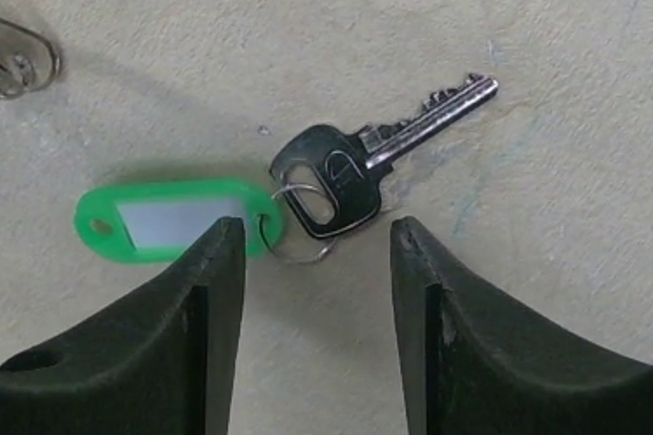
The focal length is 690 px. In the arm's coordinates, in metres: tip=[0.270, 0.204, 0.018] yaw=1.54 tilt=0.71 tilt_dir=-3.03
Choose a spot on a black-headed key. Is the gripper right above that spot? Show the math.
Black-headed key: pixel (350, 166)
Where the gripper would land: (320, 222)
Gap right in the image: about 0.007 m
Gap up in the image: about 0.013 m
Image right, in the arm's axes = (cos(yaw), sin(yaw)) = (cos(1.54), sin(1.54)) = (0.031, 1.000)
Image up, in the arm's axes = (-sin(yaw), cos(yaw)) = (-1.000, 0.031)
Move = gap right * image right + gap up * image up = 0.007 * (0.031, 1.000) + 0.013 * (-1.000, 0.031) = (-0.013, 0.007) m
Goal = tip + move = (0.270, 0.204) + (-0.013, 0.007) = (0.257, 0.211) m
Length of the move = sqrt((-0.013)^2 + 0.007^2) = 0.015 m
Lined up (within 0.02 m)? 0.015 < 0.02, so yes
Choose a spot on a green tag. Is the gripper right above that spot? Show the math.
Green tag: pixel (133, 223)
Where the gripper would land: (320, 222)
Gap right in the image: about -0.043 m
Gap up in the image: about 0.000 m
Image right, in the arm's axes = (cos(yaw), sin(yaw)) = (cos(1.54), sin(1.54)) = (0.031, 1.000)
Image up, in the arm's axes = (-sin(yaw), cos(yaw)) = (-1.000, 0.031)
Move = gap right * image right + gap up * image up = -0.043 * (0.031, 1.000) + 0.000 * (-1.000, 0.031) = (-0.001, -0.043) m
Goal = tip + move = (0.270, 0.204) + (-0.001, -0.043) = (0.269, 0.161) m
Length of the move = sqrt((-0.001)^2 + (-0.043)^2) = 0.043 m
Lined up (within 0.02 m)? 0.043 >= 0.02, so no
